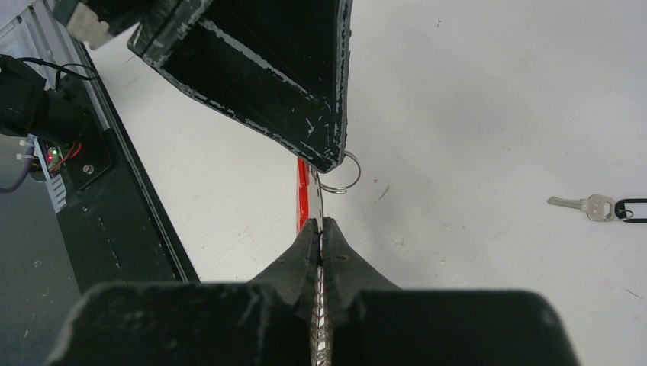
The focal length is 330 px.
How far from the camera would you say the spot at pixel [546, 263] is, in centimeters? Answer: 30.4 centimeters
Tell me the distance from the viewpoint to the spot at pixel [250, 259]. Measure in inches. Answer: 14.9 inches
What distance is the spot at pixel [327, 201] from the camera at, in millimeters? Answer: 371 millimeters
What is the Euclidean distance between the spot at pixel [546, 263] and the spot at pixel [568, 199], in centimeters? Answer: 6.5 centimeters
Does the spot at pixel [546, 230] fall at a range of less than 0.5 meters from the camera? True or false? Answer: true
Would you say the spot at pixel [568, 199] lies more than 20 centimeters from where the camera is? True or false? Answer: true
